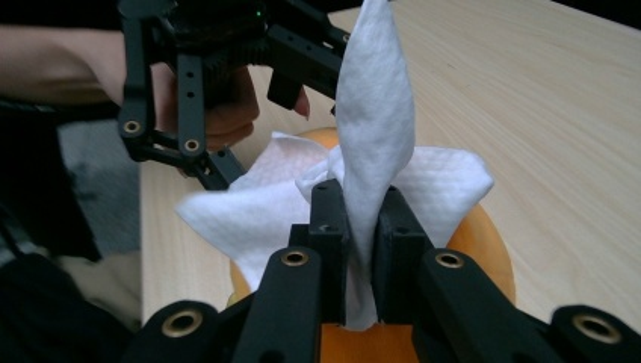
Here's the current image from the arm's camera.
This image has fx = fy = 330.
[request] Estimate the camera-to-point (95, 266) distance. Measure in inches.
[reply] 12.3 inches.
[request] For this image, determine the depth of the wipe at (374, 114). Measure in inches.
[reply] 2.9 inches.
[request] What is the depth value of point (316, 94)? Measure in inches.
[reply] 14.1 inches.
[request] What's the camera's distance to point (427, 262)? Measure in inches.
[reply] 2.5 inches.
